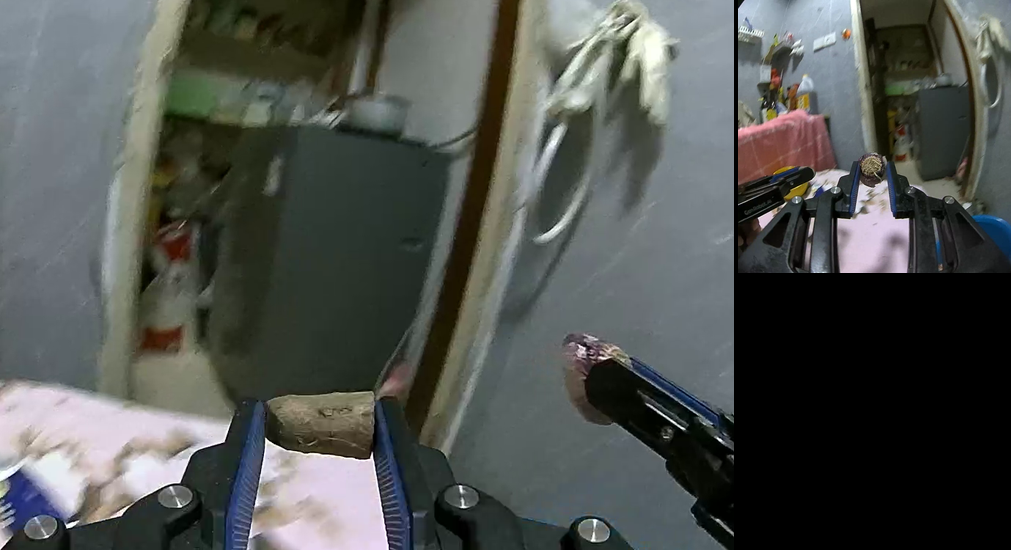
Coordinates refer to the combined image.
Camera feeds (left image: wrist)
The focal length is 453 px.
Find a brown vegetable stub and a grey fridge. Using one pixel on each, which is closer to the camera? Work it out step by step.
Brown vegetable stub: at (322, 424), depth ≈ 11.9 cm
Grey fridge: at (333, 257), depth ≈ 116.1 cm
Depths: 11.9 < 116.1
Answer: brown vegetable stub
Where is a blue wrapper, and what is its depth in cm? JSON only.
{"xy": [18, 489], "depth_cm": 23.7}
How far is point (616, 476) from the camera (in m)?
0.66
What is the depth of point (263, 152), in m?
1.20
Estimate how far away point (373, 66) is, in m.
1.75
